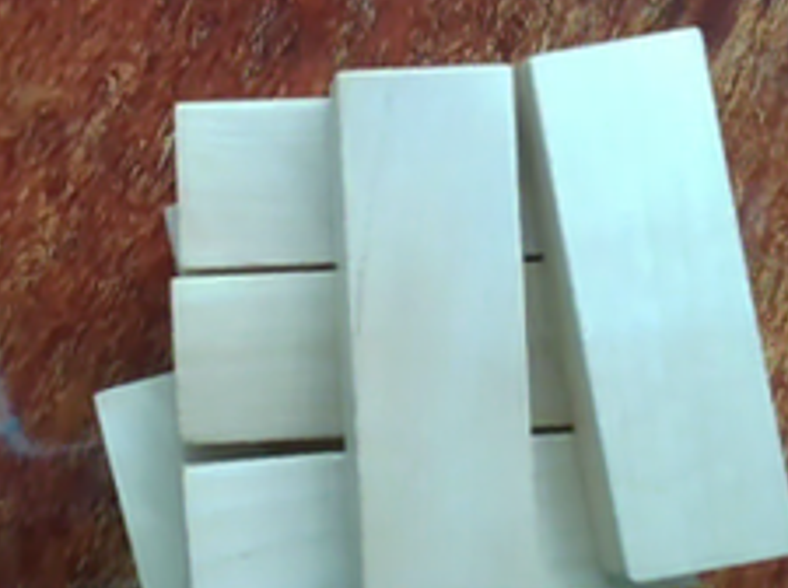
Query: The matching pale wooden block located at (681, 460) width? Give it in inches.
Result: Approximately 1.1 inches
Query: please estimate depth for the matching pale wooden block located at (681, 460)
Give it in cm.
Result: Approximately 22.1 centimeters
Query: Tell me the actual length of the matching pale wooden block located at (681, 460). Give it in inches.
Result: Approximately 2.9 inches
